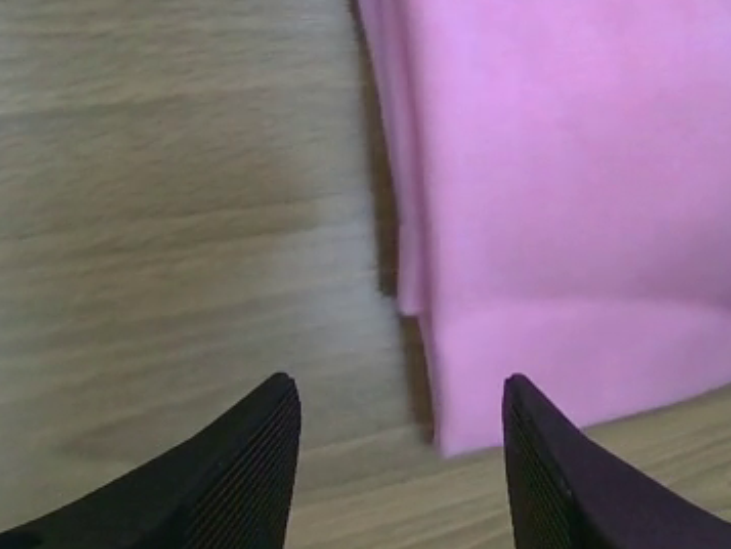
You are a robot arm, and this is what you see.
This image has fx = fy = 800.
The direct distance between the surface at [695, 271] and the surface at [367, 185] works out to 10 centimetres.
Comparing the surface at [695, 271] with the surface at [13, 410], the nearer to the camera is the surface at [13, 410].
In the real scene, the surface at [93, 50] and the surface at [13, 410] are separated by 8 centimetres, point to point.
